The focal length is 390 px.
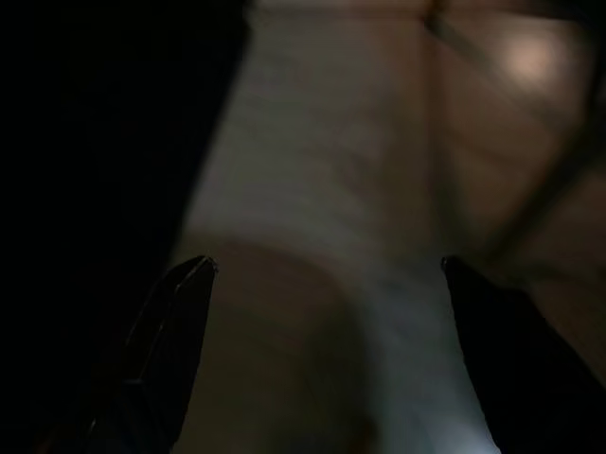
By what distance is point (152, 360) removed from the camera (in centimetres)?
7.0

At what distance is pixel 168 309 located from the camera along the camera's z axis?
81mm

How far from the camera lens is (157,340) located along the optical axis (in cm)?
7.4

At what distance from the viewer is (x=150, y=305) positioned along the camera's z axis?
81 mm
